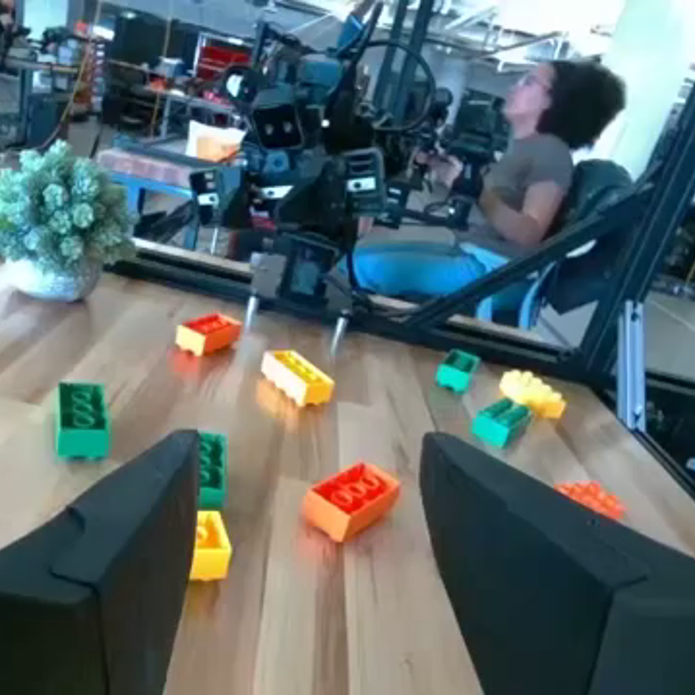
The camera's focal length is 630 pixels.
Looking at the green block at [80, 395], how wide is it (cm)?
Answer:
That'd be about 3.3 cm.
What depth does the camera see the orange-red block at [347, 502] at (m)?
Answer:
0.388 m from the camera.
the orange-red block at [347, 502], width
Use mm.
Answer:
My estimate is 37 mm.
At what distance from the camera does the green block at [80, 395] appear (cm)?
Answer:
Close to 43.4 cm.
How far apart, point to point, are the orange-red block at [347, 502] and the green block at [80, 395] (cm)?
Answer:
Best guess: 19.5 cm.
